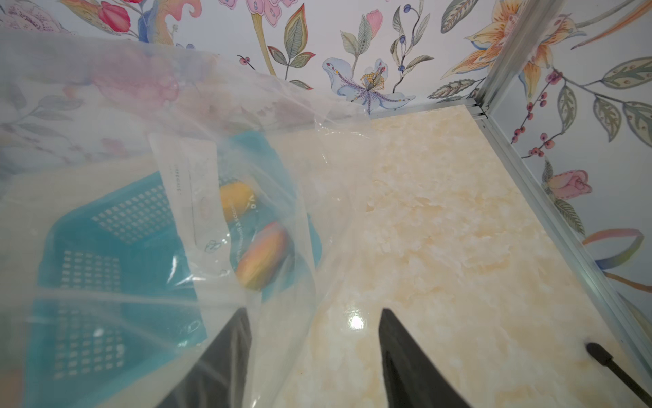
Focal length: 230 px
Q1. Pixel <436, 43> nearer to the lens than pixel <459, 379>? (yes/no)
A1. no

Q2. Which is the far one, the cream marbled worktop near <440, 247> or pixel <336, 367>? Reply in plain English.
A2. The cream marbled worktop near <440, 247> is farther.

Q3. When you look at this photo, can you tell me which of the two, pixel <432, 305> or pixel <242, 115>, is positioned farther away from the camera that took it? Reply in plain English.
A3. Pixel <242, 115>, by depth.

